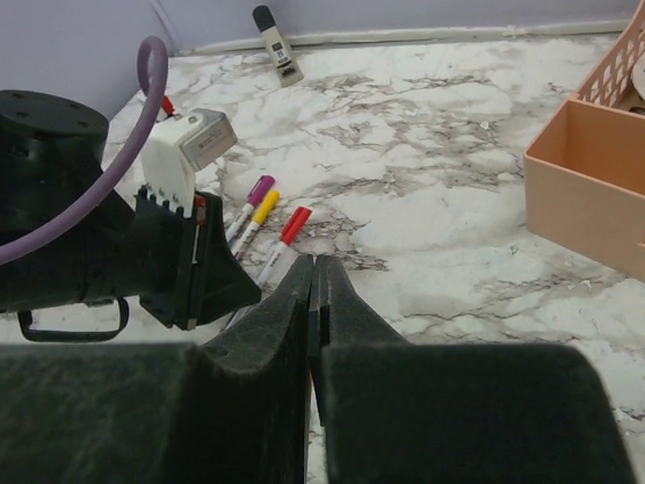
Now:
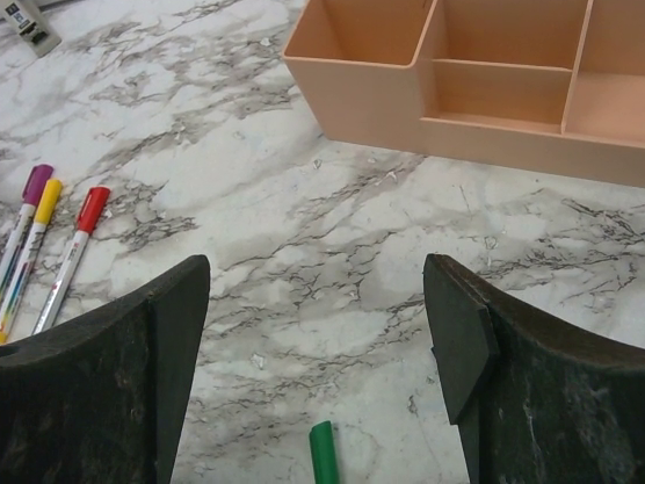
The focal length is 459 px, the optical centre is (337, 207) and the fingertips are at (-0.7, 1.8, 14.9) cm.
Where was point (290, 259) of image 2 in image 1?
[469, 328]
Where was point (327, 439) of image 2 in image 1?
out of view
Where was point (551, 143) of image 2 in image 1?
out of view
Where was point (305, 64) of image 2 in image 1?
[543, 167]
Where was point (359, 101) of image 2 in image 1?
[581, 211]
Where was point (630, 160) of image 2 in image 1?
out of view
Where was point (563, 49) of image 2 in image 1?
out of view
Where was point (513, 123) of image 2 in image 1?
out of view
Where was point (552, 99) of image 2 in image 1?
out of view
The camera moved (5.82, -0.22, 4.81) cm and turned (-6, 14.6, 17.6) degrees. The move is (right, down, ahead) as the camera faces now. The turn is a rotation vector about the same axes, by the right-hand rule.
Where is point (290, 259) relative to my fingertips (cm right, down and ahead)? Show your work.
In image 1: (469, 328)
Lens distortion: small
Without the rotation = (469, 328) rotated by (6, -14.6, -17.6) degrees = (370, 249)
Shift in x = 370 - 290 = 80 px
Pixels from centre = 370 - 337 = 33 px
Depth = (focal length * move right - pixels from centre * move ahead) / shift = (459 * 5.82 - 33 * 4.81) / 80 = (2671.38 - 158.73) / 80 = 2512.65 / 80 = 31.4 cm
Right of the camera = (x - centre x) * depth / focal length = (290 - 337) * 31.4 / 459 = -3.2 cm
Down from the camera = (y - centre y) * depth / focal length = (259 - 207) * 31.4 / 459 = 3.6 cm
Offset = (right, down, depth) - fingertips = (-3.2, 3.6, 31.4) - (-0.7, 1.8, 14.9) = (-2.5, 1.8, 16.5) cm
Would the fingertips close on that exact spot? no
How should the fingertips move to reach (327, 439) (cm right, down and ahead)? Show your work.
In image 1: out of view, so can't triangulate
Depth ≈ 24.8 cm
Right of the camera ≈ -0.6 cm
Down from the camera ≈ 12.7 cm
Offset = (right, down, depth) - fingertips = (-0.6, 12.7, 24.8) - (-0.7, 1.8, 14.9) = (0.1, 10.9, 9.9) cm
Would the fingertips close on that exact spot? no
